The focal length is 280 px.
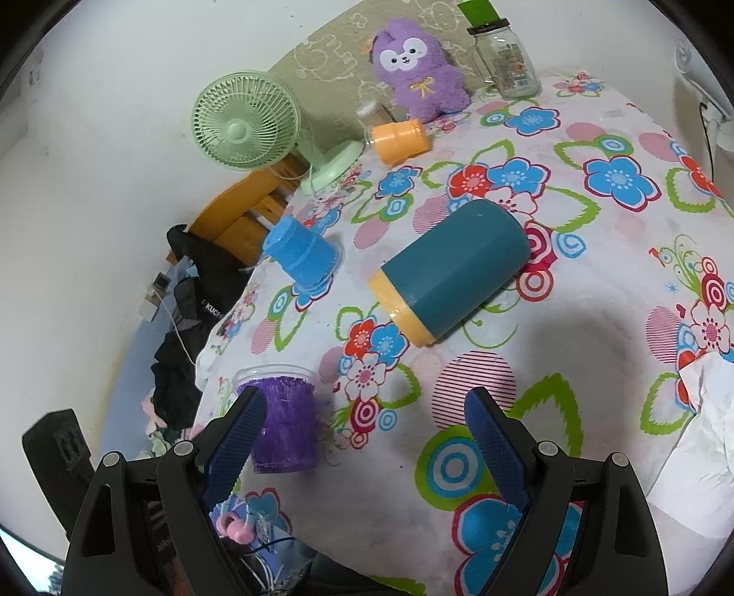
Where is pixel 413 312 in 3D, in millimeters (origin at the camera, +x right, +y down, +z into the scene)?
(30, -1, 172)

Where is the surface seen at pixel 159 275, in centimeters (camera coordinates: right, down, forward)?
(-106.9, -19.8, 117.7)

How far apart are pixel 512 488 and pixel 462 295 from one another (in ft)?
0.416

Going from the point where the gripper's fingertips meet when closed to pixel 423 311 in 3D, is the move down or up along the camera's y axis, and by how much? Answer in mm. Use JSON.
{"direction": "up", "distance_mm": 38}

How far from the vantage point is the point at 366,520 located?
16.1 cm

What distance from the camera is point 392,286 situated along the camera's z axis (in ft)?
0.589

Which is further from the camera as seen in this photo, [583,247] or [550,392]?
[583,247]

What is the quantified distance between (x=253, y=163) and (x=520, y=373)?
0.559 meters

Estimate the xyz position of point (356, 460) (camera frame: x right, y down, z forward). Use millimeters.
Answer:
(-7, 111, 194)

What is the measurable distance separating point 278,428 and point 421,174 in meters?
0.339

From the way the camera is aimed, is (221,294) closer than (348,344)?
No

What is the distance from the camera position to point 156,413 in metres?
0.916

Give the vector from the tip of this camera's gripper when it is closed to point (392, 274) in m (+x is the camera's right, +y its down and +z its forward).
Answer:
(0.017, -0.062, 0.056)

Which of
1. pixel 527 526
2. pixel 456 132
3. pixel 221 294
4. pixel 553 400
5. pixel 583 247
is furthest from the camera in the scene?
pixel 221 294

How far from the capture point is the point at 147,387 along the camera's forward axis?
3.331 ft

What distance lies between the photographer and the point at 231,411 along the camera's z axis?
9.0 centimetres

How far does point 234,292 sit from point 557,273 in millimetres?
1063

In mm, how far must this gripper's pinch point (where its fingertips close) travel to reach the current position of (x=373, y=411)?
89

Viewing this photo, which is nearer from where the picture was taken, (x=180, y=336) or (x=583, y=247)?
(x=583, y=247)

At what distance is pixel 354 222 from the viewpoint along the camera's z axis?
0.373 meters

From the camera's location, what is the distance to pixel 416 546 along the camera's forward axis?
13.1cm

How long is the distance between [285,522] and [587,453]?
23.9 cm

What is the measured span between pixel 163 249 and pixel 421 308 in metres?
1.467

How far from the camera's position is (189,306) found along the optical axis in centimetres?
96.4

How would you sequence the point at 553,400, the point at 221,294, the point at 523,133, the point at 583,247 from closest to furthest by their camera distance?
the point at 553,400
the point at 583,247
the point at 523,133
the point at 221,294

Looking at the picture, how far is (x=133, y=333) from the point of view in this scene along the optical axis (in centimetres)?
102.4

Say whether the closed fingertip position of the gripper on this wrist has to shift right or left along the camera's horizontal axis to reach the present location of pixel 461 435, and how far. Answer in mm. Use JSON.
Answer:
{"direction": "right", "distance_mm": 60}
